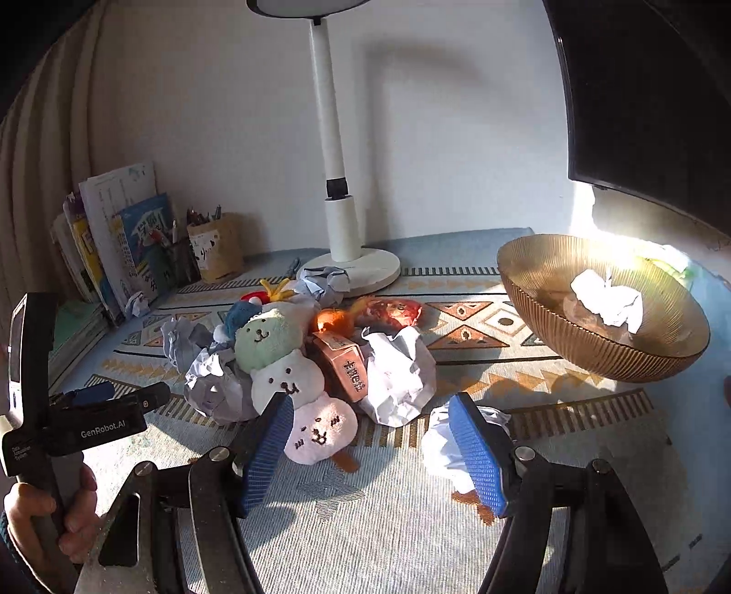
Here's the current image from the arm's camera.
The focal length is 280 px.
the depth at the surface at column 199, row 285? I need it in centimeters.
About 49.2cm.
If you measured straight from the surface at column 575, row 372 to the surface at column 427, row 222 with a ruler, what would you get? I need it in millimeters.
About 352mm.
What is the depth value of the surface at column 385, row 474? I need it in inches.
About 6.5in.
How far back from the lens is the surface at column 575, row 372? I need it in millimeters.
About 211mm.
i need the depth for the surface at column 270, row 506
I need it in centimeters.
About 14.9cm.
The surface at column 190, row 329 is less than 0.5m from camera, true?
Yes.
